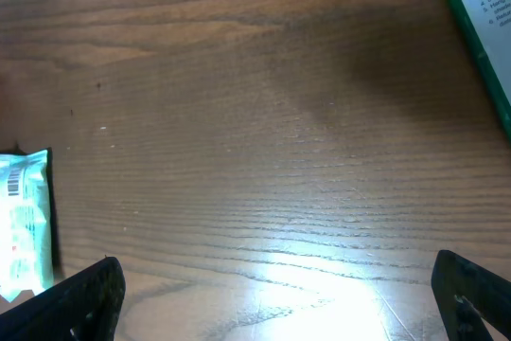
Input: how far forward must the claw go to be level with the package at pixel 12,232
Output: Approximately 14.8 cm.
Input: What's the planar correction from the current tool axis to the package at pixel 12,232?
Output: 23.0 cm left, then 9.1 cm down.
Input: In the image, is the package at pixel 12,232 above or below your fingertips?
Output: Above.
